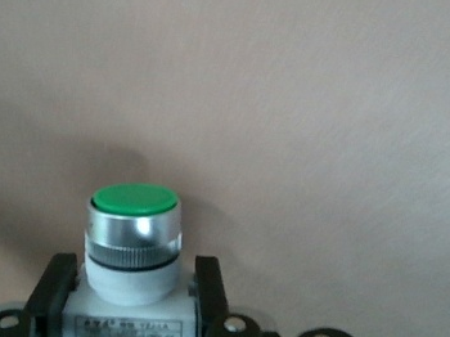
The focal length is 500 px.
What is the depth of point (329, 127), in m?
0.172
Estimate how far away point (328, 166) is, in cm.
17.4
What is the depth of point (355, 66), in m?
0.169
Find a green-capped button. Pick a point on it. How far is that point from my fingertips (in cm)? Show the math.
Where the fingertips would meet: pixel (134, 304), depth ≈ 16.4 cm
Green-capped button: pixel (124, 200), depth ≈ 14.3 cm
Ahead = object depth - fingertip depth = 14.3 - 16.4 = -2.1 cm
Right of the fingertips ≈ -0.2 cm
Down from the fingertips ≈ -3.8 cm
Total distance = √(ahead² + right² + down²) = √((-2.1)² + (-0.2)² + (-3.8)²) = 4.3 cm
